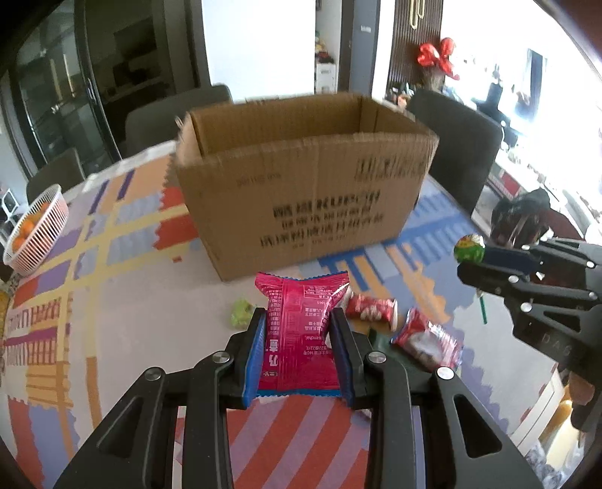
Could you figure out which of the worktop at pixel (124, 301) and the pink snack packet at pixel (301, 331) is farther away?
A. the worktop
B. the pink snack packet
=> A
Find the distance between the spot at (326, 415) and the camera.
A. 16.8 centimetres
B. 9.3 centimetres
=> A
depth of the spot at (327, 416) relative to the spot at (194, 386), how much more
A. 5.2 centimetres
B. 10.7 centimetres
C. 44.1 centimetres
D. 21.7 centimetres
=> B
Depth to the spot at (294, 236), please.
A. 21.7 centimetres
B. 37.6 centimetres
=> A
